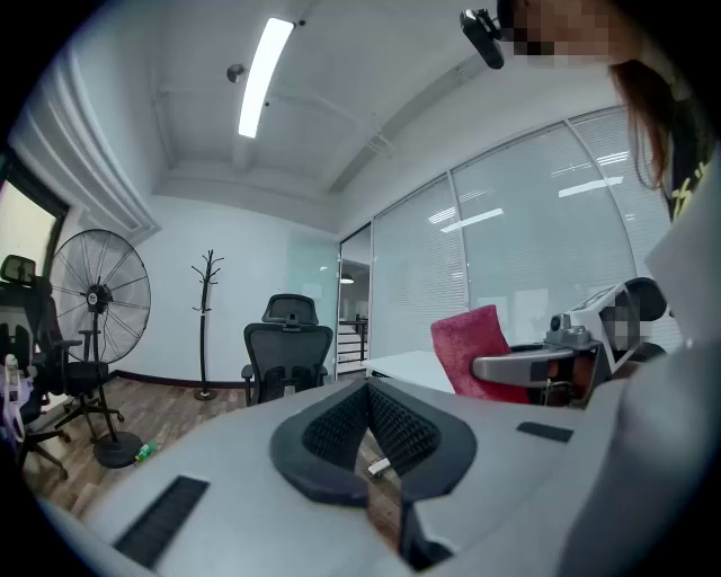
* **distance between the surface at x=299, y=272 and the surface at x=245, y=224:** 3.5 feet
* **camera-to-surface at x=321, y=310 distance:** 8.4 feet
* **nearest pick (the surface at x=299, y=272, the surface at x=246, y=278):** The surface at x=246, y=278
